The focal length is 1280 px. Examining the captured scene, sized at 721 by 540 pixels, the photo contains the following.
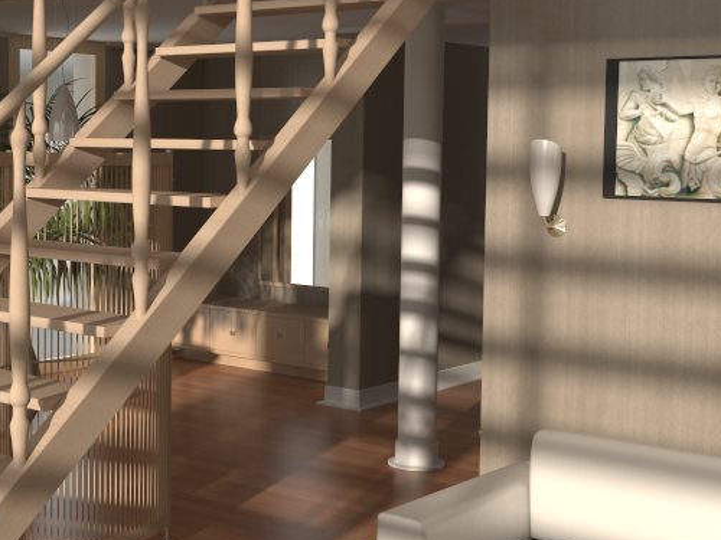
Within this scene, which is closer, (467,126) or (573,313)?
(573,313)

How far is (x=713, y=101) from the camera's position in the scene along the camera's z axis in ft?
14.2

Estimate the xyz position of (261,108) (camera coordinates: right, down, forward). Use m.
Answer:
(-0.76, -1.25, 9.82)

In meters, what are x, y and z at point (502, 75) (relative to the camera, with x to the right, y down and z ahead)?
(0.53, -0.73, 4.81)

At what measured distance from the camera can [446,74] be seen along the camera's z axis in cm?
869

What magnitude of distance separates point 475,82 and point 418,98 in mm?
2558

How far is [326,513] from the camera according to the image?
5.87 metres

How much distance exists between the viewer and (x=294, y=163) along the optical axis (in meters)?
3.93

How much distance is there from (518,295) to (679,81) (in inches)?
38.8

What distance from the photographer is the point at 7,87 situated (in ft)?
28.1

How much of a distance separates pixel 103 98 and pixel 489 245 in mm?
5126

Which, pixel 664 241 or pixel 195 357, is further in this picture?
pixel 195 357

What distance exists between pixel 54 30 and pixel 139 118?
522 centimetres

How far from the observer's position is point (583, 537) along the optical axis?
4184 millimetres

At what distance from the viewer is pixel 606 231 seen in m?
4.61

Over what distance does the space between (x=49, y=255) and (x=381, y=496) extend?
279 centimetres

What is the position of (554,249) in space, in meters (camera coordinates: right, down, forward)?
(0.70, -0.08, 4.74)

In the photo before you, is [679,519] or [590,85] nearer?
[679,519]

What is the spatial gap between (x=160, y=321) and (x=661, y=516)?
1.68 meters

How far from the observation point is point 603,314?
4.64 meters

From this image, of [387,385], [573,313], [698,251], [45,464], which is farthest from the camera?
[387,385]

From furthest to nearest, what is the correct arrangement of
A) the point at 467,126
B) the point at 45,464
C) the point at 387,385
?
the point at 467,126 > the point at 387,385 > the point at 45,464

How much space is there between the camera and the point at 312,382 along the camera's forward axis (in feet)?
29.5
